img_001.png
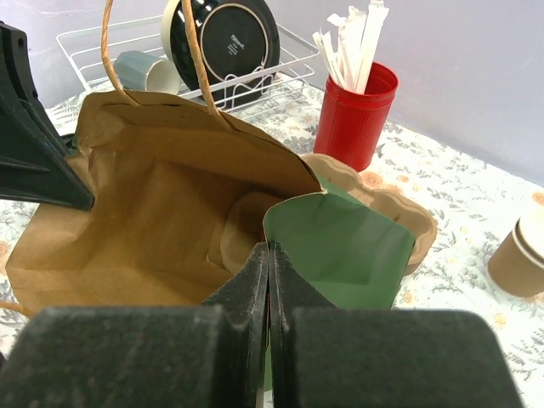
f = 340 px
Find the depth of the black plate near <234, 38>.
594 mm

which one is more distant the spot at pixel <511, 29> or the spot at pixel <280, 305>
the spot at pixel <511, 29>

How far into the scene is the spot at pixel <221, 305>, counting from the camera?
79 mm

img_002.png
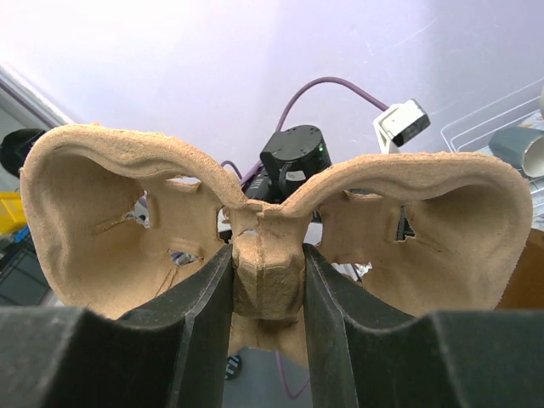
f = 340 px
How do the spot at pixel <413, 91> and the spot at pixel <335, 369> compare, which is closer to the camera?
the spot at pixel <335, 369>

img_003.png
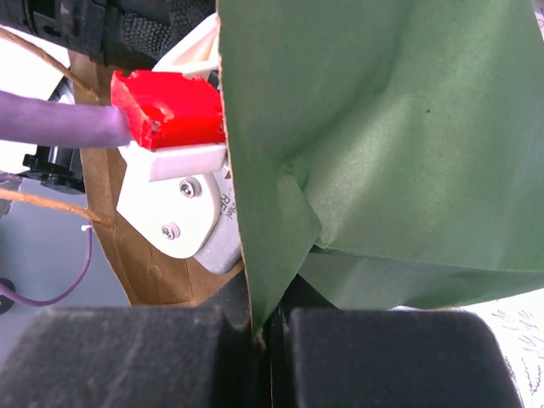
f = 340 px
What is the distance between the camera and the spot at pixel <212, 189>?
83 mm

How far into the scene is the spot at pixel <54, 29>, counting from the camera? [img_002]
651 mm

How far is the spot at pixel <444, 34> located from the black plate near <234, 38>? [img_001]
360 mm

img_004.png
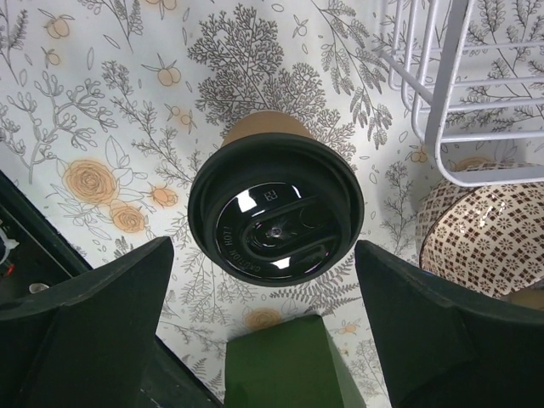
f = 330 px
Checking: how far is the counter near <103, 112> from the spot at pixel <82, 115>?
15 mm

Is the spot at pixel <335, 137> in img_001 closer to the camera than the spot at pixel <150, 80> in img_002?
yes

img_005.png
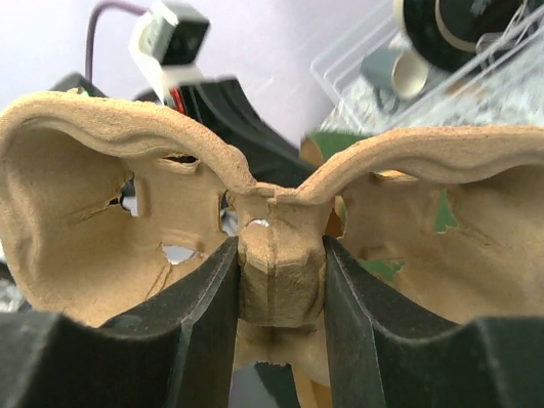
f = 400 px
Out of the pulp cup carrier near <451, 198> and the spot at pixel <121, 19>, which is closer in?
the pulp cup carrier near <451, 198>

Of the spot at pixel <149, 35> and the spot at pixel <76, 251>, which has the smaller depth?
the spot at pixel <76, 251>

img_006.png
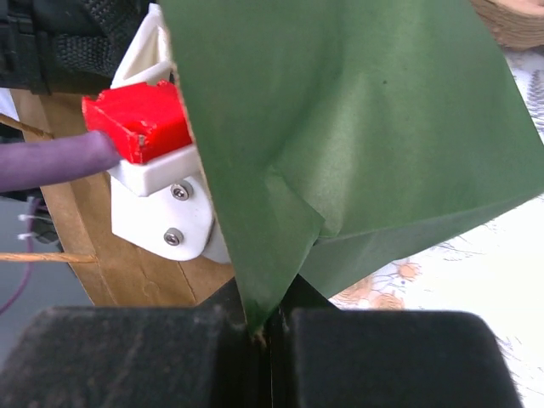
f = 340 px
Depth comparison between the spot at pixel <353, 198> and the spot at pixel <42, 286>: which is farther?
the spot at pixel <42, 286>

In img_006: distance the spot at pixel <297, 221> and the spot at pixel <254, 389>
48 mm

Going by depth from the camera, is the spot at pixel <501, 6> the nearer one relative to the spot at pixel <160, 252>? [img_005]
no

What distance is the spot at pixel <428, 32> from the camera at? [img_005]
611 mm

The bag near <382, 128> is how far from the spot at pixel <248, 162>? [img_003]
67 mm

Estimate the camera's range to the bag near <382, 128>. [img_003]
124 mm

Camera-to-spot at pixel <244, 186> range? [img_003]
77 mm

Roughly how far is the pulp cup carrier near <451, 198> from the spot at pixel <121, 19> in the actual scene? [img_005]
688 mm

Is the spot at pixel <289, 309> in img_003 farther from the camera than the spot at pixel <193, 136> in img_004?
no

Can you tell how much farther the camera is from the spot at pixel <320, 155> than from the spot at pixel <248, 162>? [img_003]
33 mm

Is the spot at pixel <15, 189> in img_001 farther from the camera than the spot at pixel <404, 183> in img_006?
yes

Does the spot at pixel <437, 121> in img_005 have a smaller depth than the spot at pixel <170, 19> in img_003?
no

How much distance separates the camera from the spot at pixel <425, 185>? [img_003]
131 mm

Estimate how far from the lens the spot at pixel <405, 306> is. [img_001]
430 mm

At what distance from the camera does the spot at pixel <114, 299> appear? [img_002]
159 mm

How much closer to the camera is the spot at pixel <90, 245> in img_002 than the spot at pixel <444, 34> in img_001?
402 mm

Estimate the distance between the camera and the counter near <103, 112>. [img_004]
230 mm

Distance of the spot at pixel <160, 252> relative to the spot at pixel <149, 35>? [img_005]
181 mm

